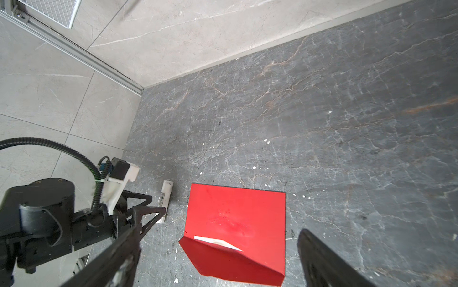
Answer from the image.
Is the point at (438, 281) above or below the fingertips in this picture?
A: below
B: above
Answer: A
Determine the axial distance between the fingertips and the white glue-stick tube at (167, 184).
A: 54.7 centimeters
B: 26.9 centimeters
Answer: B
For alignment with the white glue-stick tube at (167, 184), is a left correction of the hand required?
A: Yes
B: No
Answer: A
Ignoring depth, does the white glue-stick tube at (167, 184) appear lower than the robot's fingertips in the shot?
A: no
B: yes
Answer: A
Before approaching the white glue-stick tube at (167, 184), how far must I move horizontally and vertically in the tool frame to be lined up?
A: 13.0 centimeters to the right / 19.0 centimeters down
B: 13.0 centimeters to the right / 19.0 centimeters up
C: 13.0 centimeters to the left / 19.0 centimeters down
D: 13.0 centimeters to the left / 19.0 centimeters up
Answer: C
